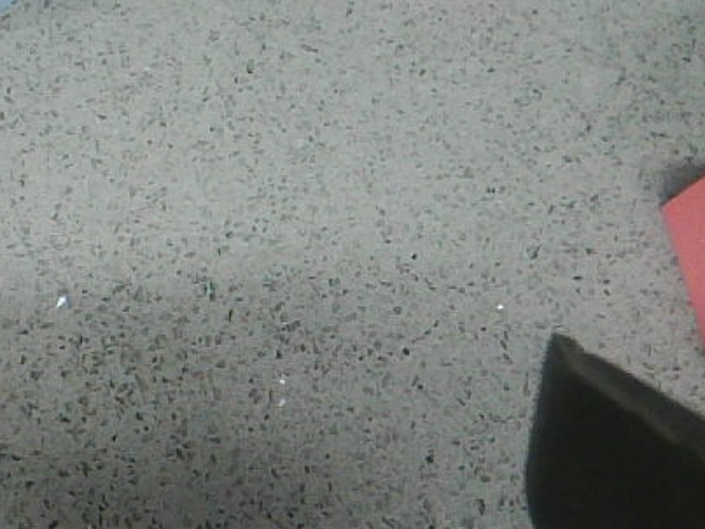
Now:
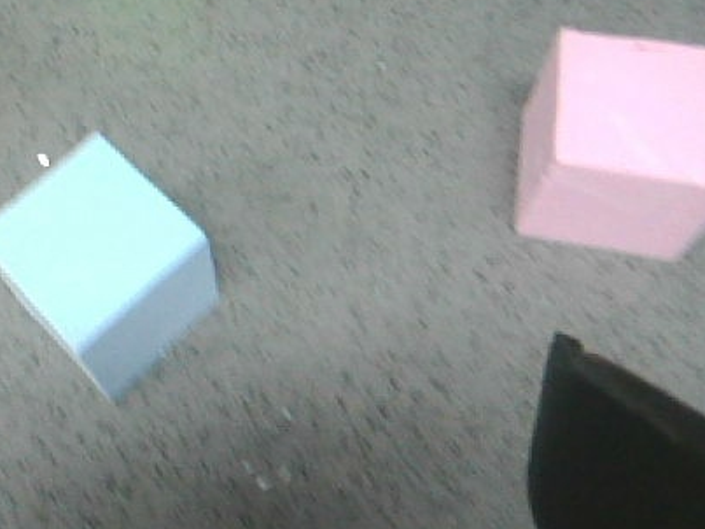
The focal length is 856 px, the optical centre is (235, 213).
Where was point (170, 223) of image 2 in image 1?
out of view
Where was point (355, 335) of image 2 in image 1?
[227, 0]
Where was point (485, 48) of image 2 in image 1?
out of view
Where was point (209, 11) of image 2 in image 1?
out of view
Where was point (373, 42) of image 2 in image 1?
out of view
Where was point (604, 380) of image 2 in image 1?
on the gripper
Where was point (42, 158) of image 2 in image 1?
out of view
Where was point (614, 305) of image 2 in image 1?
out of view
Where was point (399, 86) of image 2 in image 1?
out of view
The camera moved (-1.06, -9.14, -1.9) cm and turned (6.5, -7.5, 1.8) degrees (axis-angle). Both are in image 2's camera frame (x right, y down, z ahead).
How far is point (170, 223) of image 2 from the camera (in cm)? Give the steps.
In image 1: out of view, so can't triangulate
Depth: about 30.1 cm
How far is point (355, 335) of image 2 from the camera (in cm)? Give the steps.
In image 1: (227, 0)
Lens distortion: small
Corrected for the turn = (227, 0) rotated by (-6.5, 7.5, -1.8) degrees = (334, 98)
Shift in y = 98 - 335 = -237 px
Pixels from centre = 98 - 213 = -115 px
Depth = (focal length * move down - pixels from centre * move ahead) / shift = (856 * (-9.14) - (-115) * (-1.9)) / (-237) = (-7823.84 - 218.5) / (-237) = -8042.34 / (-237) = 33.9 cm
